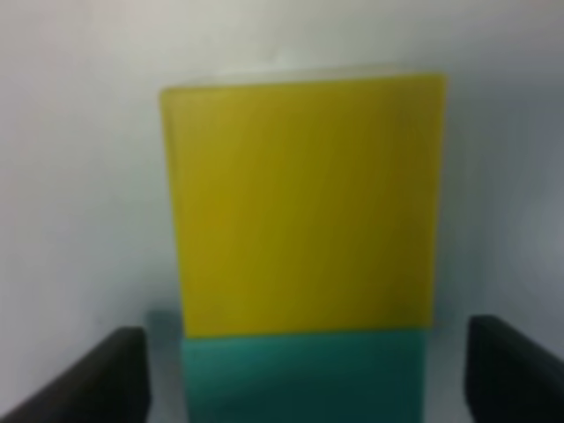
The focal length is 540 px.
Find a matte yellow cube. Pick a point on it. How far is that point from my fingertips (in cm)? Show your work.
Where the fingertips would meet: at (295, 345), depth ~ 12.0 cm
Matte yellow cube: at (304, 182), depth ~ 8.5 cm
Ahead = object depth - fingertip depth = 8.5 - 12.0 = -3.5 cm
Right of the fingertips ~ 0.1 cm
Down from the fingertips ~ -3.5 cm
Total distance = sqrt(ahead**2 + right**2 + down**2) = sqrt((-3.5)**2 + 0.1**2 + (-3.5)**2) = 5.0 cm
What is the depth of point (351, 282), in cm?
9.0
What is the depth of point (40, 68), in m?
0.111
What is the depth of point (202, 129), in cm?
8.1
